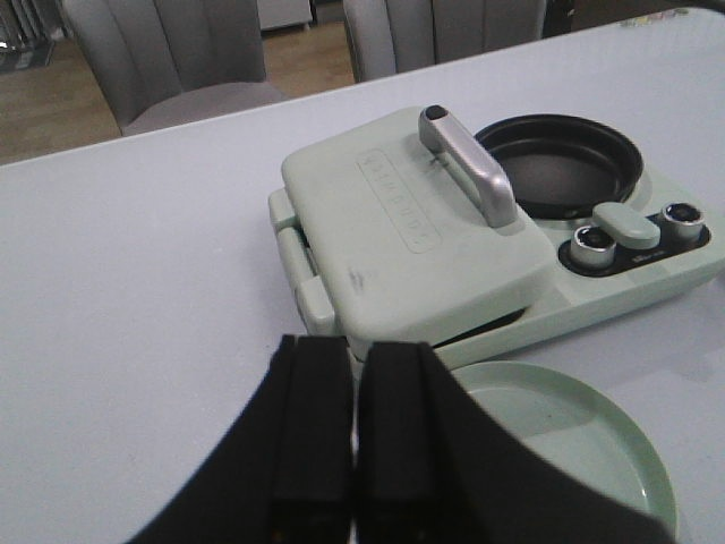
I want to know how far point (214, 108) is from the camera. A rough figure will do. I'd say 1.56 m.
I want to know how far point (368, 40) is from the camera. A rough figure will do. I'd say 1.25 m.
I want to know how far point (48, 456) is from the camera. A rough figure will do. I'd say 0.43 m.
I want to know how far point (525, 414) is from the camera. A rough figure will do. I'd say 0.42 m.
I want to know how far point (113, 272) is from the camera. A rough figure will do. I'd say 0.59 m.
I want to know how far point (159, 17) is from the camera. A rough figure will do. I'd say 1.54 m.
